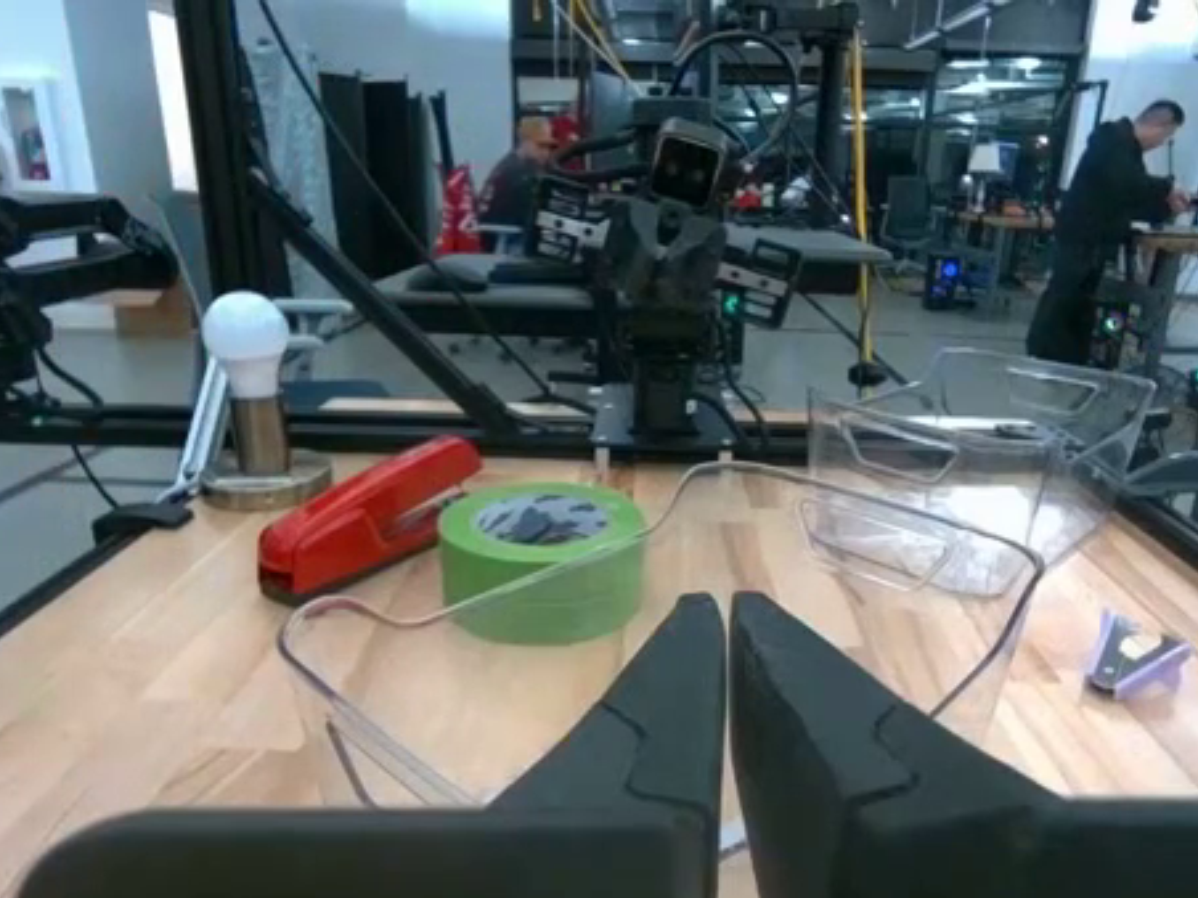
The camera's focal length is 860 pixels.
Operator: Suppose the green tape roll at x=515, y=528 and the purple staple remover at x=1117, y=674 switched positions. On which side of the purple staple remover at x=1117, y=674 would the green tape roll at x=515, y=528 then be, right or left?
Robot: Right
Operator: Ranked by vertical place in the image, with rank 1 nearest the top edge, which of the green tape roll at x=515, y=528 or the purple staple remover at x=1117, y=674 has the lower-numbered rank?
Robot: The green tape roll
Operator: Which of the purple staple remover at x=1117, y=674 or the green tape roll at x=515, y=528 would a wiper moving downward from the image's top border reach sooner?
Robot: The green tape roll
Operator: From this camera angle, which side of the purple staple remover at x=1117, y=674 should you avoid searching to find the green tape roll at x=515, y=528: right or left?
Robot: Right
